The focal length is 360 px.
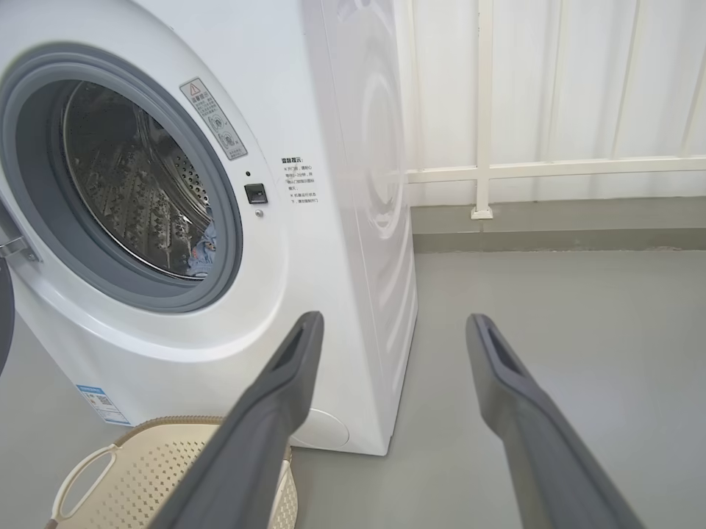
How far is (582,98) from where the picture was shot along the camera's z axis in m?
0.954

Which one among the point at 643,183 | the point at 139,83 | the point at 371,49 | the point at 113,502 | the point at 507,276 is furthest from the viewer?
the point at 643,183

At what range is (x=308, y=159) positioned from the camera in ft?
1.108

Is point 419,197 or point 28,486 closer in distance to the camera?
point 28,486

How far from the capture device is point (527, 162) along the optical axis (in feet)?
3.387

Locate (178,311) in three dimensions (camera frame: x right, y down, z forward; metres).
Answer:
(-0.243, 0.065, 0.520)

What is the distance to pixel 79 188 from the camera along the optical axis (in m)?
0.544

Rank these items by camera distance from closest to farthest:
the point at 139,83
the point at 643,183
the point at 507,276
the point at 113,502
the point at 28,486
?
the point at 139,83
the point at 113,502
the point at 28,486
the point at 507,276
the point at 643,183

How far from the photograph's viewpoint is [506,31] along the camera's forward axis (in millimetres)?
927

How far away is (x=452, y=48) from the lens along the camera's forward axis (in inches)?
37.53

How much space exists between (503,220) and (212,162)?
0.955 metres

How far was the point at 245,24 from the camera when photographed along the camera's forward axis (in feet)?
0.962

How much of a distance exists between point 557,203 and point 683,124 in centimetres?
39.5

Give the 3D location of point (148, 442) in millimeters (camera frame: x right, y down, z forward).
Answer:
(-306, 267, 554)

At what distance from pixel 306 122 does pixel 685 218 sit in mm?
1174

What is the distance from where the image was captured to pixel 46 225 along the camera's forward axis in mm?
498

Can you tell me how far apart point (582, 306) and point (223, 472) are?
0.933m

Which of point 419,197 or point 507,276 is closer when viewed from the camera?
point 507,276

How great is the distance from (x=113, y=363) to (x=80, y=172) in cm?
29.7

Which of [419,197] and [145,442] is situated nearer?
[145,442]

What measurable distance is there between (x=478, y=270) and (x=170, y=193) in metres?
0.782

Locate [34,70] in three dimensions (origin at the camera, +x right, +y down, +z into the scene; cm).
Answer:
(-32.9, -20.1, 37.7)

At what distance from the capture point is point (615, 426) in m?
0.537
